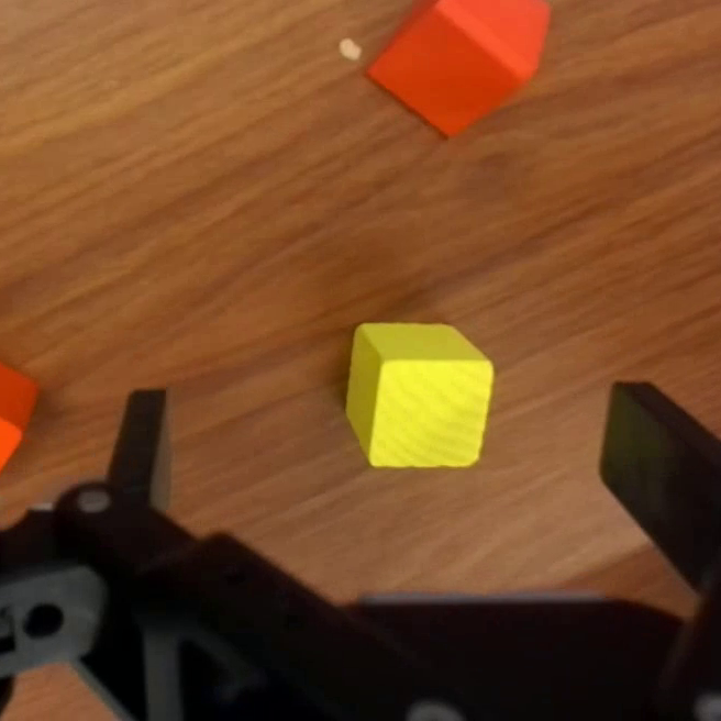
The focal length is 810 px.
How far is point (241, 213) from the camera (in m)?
0.211
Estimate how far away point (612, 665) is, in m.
0.086
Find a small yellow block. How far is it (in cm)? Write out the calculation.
Position in the image: (422, 373)
Edges: (419, 324), (419, 466)
Apparent span = 466 − 324 = 142 px
Physical span ≈ 3.7 cm
Distance from the camera = focal length × physical span / apparent span = 810 × 3.7 / 142 = 21.1 cm
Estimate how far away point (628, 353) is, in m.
0.235
